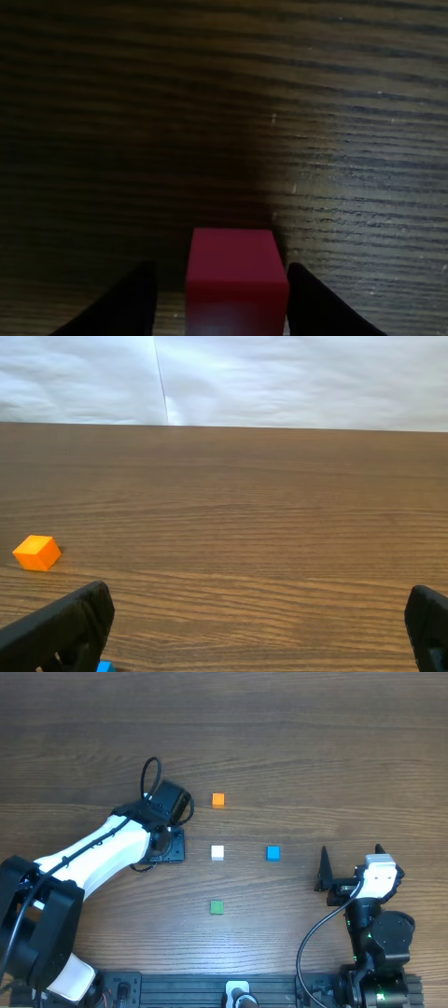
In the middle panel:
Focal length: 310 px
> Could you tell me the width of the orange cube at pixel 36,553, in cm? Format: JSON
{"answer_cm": 4}
